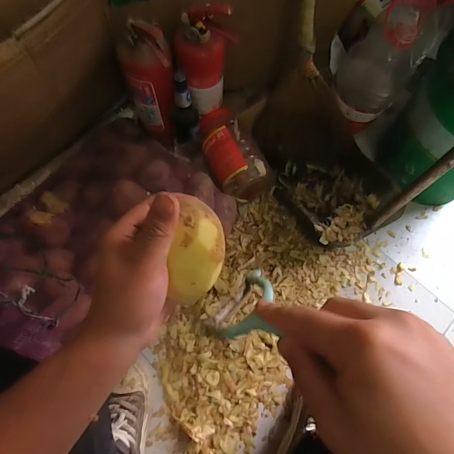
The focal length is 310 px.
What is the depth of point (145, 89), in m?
0.71
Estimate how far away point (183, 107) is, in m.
0.74
